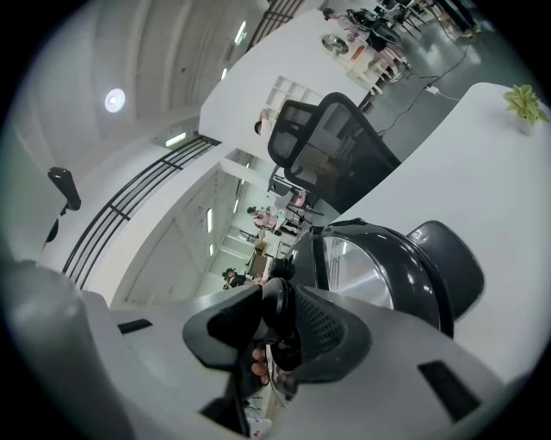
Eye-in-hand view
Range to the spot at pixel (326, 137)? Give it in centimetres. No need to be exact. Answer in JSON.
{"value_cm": 53}
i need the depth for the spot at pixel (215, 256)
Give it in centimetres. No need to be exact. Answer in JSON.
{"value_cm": 581}
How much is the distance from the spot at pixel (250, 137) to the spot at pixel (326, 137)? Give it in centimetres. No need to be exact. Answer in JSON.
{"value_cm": 344}
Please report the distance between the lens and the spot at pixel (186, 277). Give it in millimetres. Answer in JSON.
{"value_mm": 4188}
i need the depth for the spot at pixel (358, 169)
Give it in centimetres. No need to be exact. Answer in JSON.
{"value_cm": 56}
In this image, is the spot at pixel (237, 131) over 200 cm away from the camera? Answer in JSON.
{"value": true}
